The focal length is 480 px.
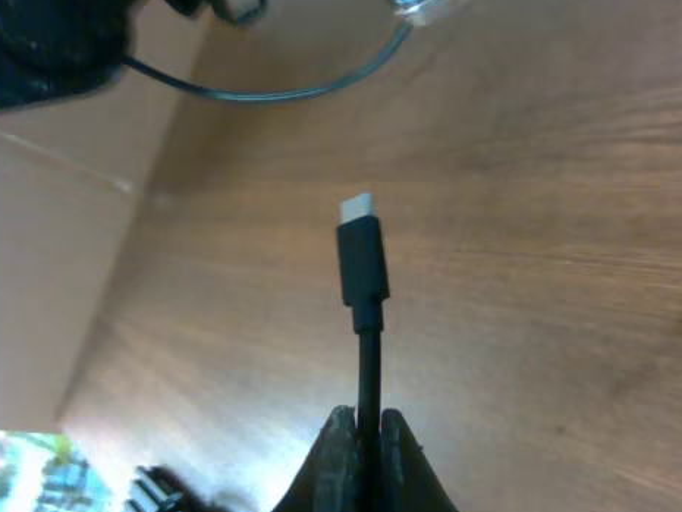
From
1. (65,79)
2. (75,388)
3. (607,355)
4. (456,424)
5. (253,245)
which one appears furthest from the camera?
(75,388)

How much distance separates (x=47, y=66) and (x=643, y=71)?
0.972ft

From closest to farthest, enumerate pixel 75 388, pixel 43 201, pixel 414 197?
pixel 414 197 < pixel 75 388 < pixel 43 201

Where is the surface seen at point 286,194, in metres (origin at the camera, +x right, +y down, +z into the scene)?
(-0.053, -0.061, 0.479)

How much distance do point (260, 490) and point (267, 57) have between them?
49.8cm

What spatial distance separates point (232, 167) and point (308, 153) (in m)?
0.14

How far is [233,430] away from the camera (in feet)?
1.36

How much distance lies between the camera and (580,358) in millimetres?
238

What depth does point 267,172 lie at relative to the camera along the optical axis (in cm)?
51.9

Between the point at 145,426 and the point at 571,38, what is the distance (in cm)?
53.4

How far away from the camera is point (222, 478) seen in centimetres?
40.6

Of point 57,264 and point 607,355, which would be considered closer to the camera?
point 607,355

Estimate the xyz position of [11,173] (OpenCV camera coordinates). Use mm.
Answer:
(-477, -119, 721)

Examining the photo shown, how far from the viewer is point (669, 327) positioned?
214 millimetres

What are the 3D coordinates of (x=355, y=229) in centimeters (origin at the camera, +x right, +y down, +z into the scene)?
(0.4, -0.6, 10.7)

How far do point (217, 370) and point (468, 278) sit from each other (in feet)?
0.90

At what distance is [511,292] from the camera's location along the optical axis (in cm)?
27.7

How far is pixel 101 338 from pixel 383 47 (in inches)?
21.36

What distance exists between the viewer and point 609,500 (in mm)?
209

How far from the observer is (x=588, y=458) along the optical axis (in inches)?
8.69

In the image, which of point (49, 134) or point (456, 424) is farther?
point (49, 134)

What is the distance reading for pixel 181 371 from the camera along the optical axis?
50.8cm

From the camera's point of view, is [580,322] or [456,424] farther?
[456,424]
